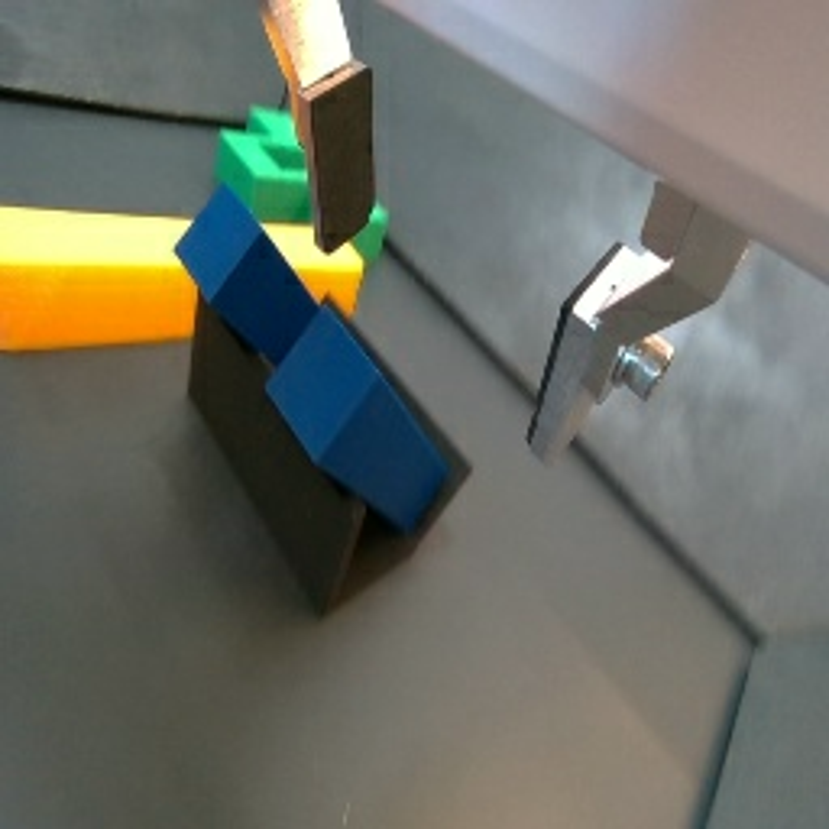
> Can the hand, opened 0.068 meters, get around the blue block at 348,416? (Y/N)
Y
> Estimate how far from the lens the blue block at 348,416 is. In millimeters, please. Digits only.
162
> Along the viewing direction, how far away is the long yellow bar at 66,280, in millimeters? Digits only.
234
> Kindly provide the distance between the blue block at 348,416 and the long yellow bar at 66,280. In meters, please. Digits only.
0.16
